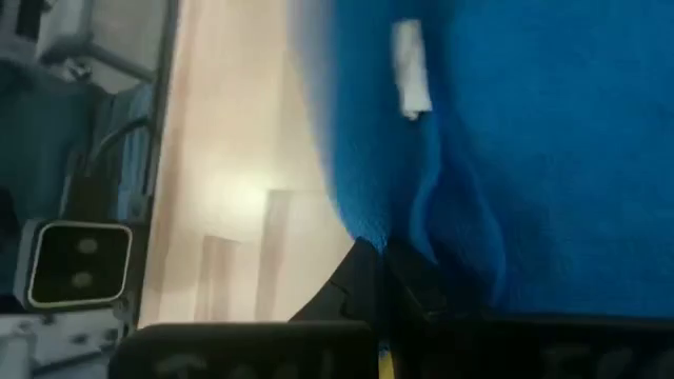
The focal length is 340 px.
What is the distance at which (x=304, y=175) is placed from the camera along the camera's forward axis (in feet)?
0.49

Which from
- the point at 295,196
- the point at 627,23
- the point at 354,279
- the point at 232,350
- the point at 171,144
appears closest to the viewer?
the point at 232,350

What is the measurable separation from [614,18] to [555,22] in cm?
1.4

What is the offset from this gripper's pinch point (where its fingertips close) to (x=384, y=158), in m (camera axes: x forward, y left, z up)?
(0.008, -0.006, 0.030)

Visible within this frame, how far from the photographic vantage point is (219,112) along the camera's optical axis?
0.19m

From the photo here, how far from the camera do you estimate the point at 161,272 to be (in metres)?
0.20

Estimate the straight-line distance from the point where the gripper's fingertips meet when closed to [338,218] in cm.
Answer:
3.1

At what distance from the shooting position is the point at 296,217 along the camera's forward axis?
0.491 feet

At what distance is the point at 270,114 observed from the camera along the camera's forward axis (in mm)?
167

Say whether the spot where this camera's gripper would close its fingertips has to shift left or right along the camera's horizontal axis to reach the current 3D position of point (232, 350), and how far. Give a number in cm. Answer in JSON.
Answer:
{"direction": "left", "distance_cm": 2.2}

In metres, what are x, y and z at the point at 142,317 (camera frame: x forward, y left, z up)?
(0.202, 0.116, -0.075)

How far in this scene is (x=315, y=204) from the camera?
0.475 ft

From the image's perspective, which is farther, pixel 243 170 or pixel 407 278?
pixel 243 170

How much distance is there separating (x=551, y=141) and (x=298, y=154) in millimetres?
97

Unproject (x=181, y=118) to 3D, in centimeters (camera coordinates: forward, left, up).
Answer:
(20.9, 9.5, 4.5)

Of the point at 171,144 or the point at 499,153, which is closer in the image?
the point at 499,153

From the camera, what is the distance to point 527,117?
107 millimetres

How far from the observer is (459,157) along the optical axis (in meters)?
0.11

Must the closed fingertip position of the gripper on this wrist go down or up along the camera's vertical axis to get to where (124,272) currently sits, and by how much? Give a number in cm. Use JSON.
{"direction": "down", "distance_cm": 2.6}

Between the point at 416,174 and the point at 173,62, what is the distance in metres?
0.19

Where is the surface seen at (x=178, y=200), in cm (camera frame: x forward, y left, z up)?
(19.9, 9.2, -0.6)

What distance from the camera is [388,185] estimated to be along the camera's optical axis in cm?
11.4

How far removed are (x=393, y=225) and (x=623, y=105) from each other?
73mm

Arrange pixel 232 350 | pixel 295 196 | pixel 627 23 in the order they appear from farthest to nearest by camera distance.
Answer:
1. pixel 295 196
2. pixel 627 23
3. pixel 232 350

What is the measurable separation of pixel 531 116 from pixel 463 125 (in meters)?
0.02

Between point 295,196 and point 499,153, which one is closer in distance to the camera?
point 499,153
